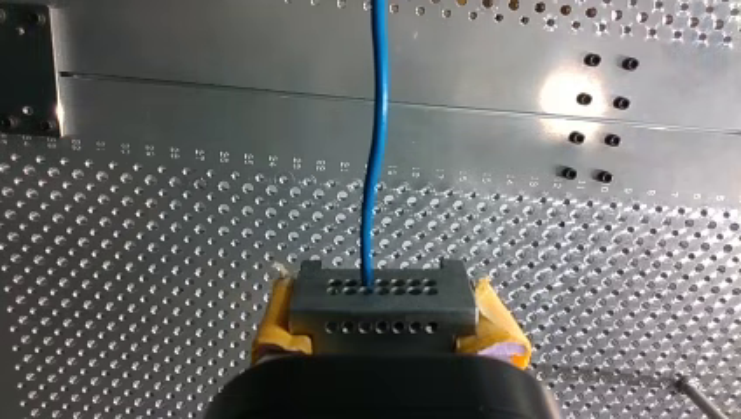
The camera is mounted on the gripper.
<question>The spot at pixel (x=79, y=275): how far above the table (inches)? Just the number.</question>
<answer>0.0</answer>
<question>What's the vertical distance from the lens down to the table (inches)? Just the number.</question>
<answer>17.0</answer>
